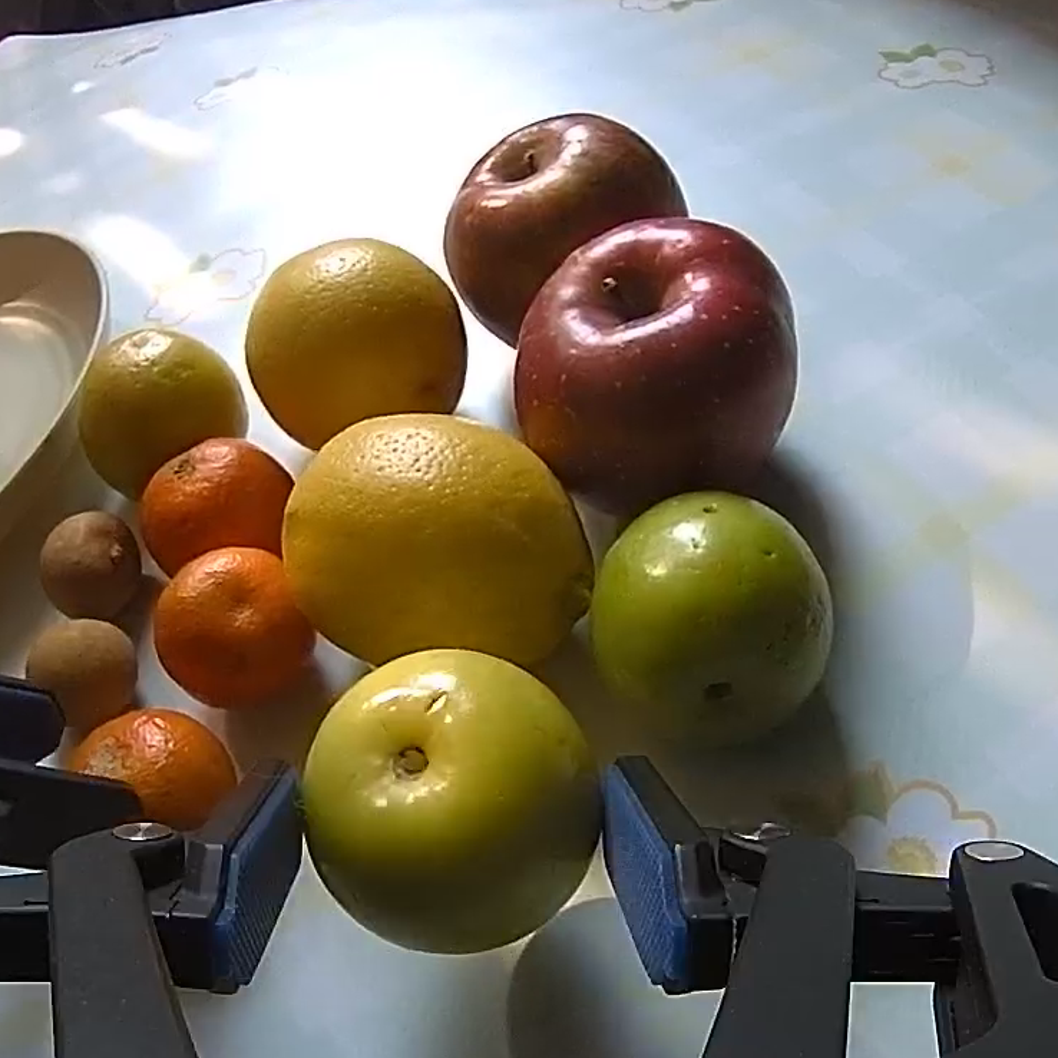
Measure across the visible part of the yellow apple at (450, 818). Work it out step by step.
Physical size ≈ 4.1 cm
Edges: (450, 650), (450, 954)
Size in pixels = 954 − 650 = 304 px
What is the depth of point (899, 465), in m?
0.24
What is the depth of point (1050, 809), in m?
0.18
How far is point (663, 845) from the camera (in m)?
0.11
